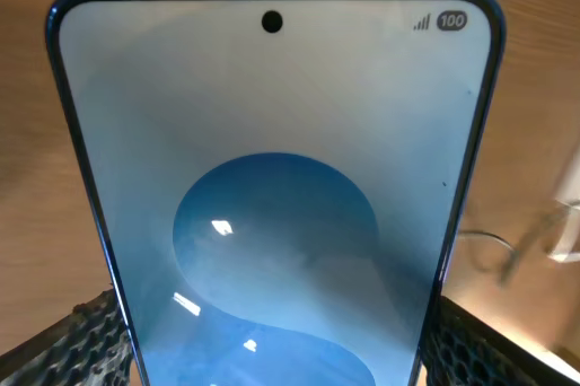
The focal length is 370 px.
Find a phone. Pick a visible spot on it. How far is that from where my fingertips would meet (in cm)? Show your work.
Where the fingertips would meet: pixel (281, 313), depth ≈ 9.5 cm
Phone: pixel (275, 105), depth ≈ 6.8 cm
Forward = object depth - fingertip depth = 6.8 - 9.5 = -2.7 cm
Right of the fingertips ≈ -0.1 cm
Down from the fingertips ≈ -4.8 cm
Distance = √(forward² + right² + down²) = √((-2.7)² + (-0.1)² + (-4.8)²) = 5.5 cm
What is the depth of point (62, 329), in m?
0.070
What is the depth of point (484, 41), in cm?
6.2
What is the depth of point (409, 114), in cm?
6.8
